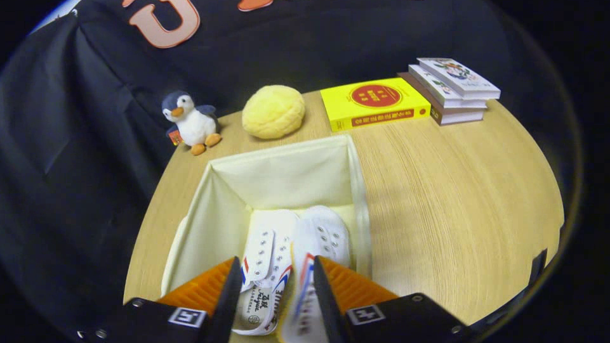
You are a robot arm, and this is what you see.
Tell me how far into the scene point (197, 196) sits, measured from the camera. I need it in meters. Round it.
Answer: 0.23 meters
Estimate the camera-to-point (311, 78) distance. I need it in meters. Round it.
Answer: 0.71 meters
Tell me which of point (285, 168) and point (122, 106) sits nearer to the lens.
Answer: Point (285, 168)
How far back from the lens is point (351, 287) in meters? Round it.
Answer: 0.10 meters
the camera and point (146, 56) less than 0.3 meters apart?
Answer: No
